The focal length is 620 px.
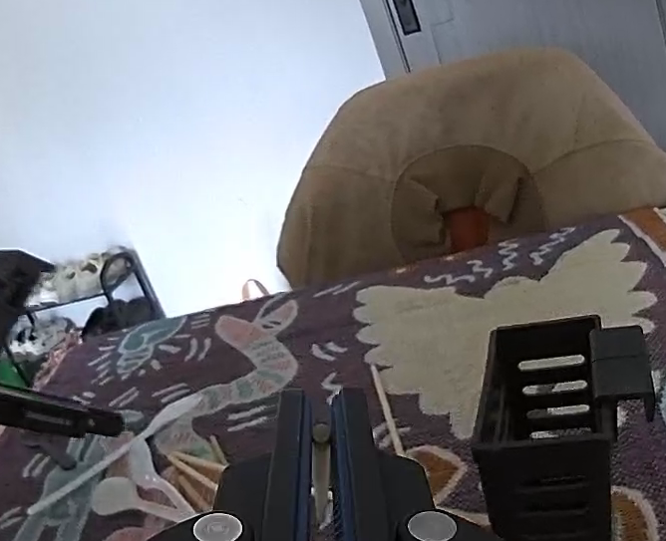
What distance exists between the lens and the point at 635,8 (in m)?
1.502

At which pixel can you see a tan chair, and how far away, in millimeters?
(496, 174), 754 millimeters

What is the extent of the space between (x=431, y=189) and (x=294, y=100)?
108.9cm

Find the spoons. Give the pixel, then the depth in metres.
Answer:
(132, 488), 0.420 metres

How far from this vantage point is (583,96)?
0.662 meters

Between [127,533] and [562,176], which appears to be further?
[562,176]

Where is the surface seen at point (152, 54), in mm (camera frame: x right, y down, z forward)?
(-561, -671, 1772)

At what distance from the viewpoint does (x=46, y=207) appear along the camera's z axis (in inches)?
81.52

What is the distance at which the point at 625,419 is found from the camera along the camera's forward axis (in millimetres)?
329

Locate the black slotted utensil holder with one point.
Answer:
(555, 433)

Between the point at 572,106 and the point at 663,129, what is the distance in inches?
48.68

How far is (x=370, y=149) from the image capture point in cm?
83.0

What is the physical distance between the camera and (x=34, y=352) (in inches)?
82.70

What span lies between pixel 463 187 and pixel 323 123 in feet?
3.567

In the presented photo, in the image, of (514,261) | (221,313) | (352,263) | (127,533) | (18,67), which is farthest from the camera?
(18,67)

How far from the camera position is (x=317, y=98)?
69.58 inches

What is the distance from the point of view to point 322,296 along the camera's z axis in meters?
0.633

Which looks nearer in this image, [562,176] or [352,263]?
[562,176]

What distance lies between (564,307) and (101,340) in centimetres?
52.7

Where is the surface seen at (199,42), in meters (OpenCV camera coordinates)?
(-0.400, -0.688, 1.738)

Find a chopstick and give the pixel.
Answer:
(323, 463)
